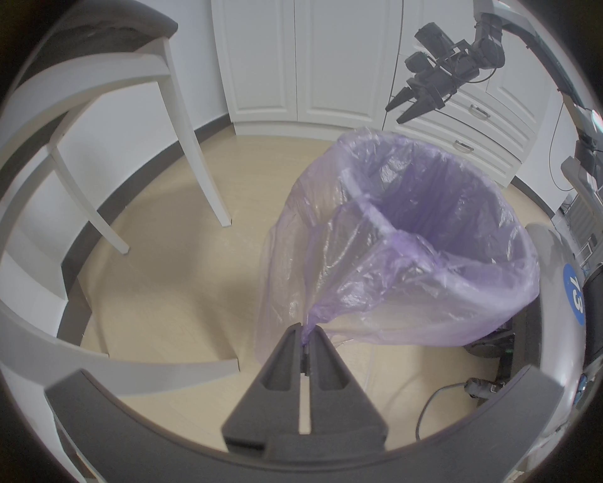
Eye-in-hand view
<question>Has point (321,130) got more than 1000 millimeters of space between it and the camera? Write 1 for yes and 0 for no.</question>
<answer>0</answer>
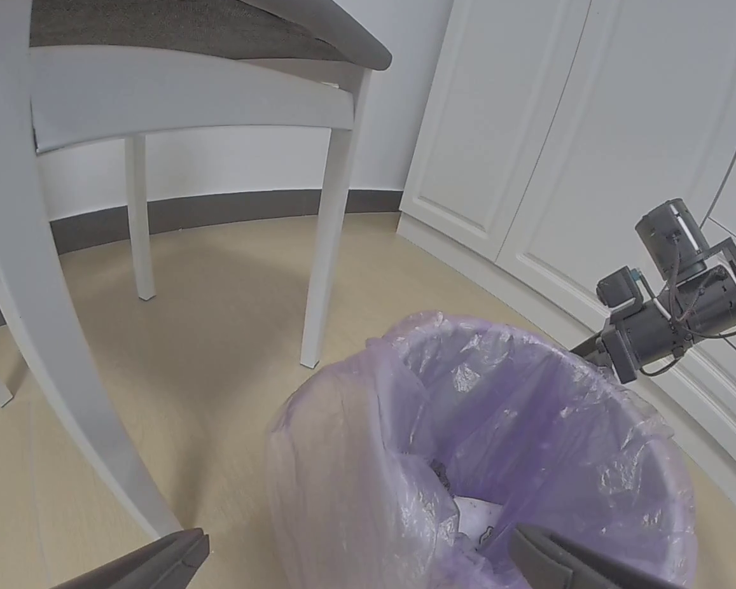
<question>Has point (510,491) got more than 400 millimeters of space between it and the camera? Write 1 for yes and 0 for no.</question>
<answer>0</answer>
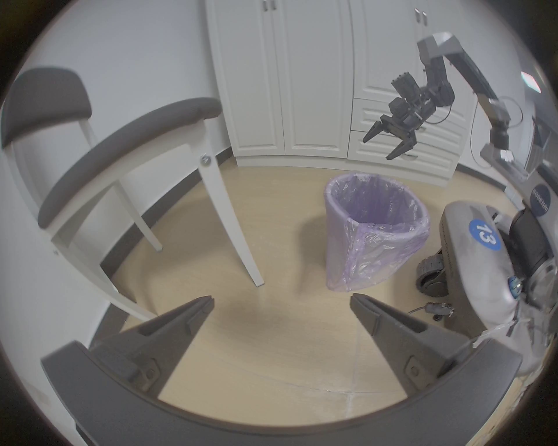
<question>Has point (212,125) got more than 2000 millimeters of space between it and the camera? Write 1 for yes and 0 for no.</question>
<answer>0</answer>
